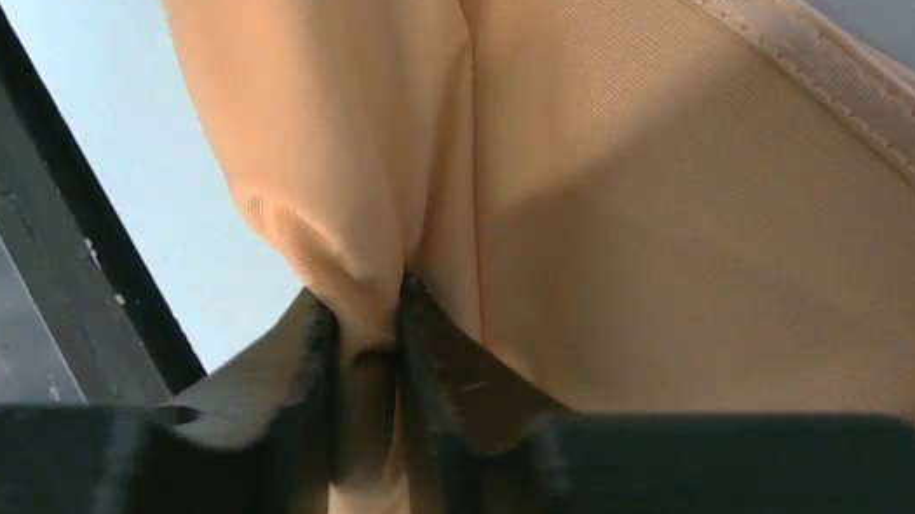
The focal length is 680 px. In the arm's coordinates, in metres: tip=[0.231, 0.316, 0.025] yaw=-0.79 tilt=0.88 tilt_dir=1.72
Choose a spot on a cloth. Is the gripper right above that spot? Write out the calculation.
Cloth: pixel (474, 68)
Spot straight below the gripper: (409, 261)
Gap right in the picture ≈ 0.017 m
Gap up in the picture ≈ 0.047 m
Picture right, in the arm's axes = (cos(yaw), sin(yaw)) = (cos(-0.79), sin(-0.79)) = (0.704, -0.710)
Picture up, in the arm's axes = (-sin(yaw), cos(yaw)) = (0.710, 0.704)
Move = gap right × picture right + gap up × picture up = 0.017 × (0.704, -0.710) + 0.047 × (0.710, 0.704) = (0.045, 0.021) m
Target = tip + move = (0.231, 0.316) + (0.045, 0.021) = (0.276, 0.337) m
Length of the move = √(0.045² + 0.021²) = 0.050 m
Lined up (within 0.02 m)? 0.050 ≥ 0.02, so no
